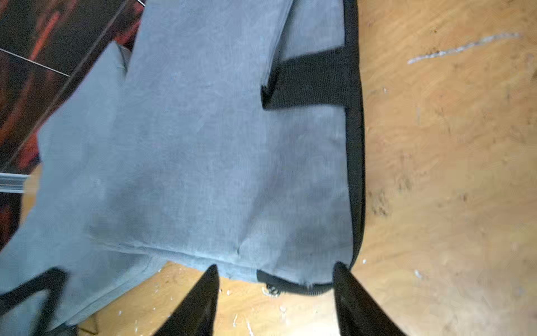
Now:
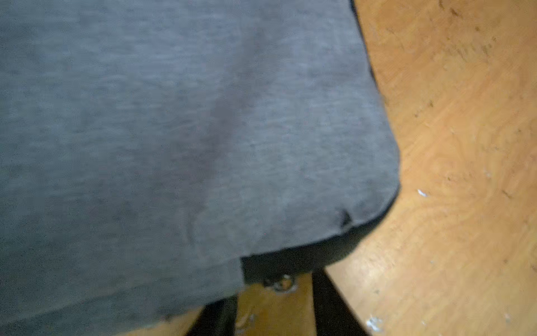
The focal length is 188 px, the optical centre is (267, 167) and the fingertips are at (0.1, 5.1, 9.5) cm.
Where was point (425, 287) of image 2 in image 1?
out of view
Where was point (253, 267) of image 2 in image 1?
[260, 275]
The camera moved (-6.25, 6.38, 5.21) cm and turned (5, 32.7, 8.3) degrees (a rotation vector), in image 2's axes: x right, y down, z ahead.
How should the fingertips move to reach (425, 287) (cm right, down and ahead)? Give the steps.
In image 1: out of view, so can't triangulate
Depth by eye ~ 10.6 cm
Right of the camera ~ 8.9 cm
Down from the camera ~ 6.3 cm
Offset = (right, down, depth) - fingertips = (8.9, 6.3, 10.6) - (0.1, 5.1, 9.5) = (8.8, 1.2, 1.1) cm
If I closed now, would that point be between the fingertips? no
